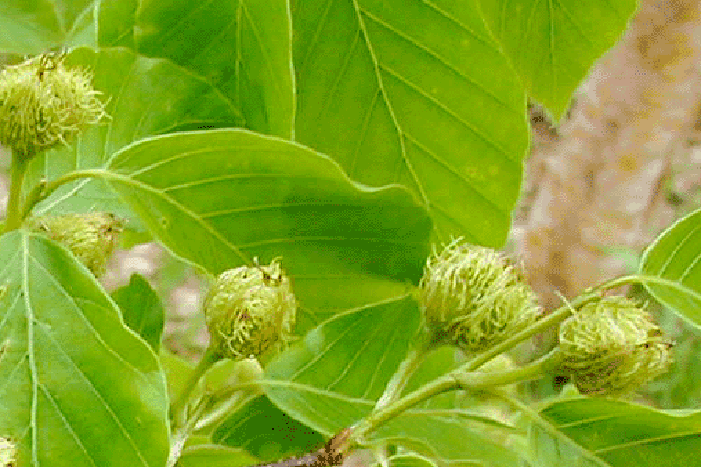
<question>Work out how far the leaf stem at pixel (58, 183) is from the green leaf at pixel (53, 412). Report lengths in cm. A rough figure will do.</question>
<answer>4 cm.</answer>
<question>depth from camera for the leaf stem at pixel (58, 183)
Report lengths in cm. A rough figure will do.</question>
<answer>35 cm.</answer>
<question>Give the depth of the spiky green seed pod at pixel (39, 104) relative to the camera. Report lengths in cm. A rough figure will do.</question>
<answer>34 cm.</answer>
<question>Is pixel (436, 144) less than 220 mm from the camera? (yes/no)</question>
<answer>No.</answer>
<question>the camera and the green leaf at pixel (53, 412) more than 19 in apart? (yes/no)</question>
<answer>No.</answer>
